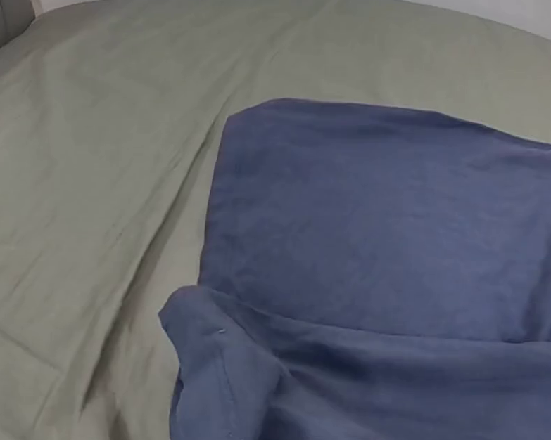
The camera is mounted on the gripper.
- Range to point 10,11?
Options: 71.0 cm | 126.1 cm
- 71.0 cm
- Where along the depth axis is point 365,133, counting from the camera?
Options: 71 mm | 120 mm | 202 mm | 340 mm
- 340 mm
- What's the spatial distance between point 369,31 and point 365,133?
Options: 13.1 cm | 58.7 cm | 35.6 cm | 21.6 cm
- 35.6 cm
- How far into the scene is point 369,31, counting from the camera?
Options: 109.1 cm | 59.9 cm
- 59.9 cm
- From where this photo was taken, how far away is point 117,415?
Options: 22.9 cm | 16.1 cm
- 16.1 cm
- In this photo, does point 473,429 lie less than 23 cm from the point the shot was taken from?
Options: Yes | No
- Yes
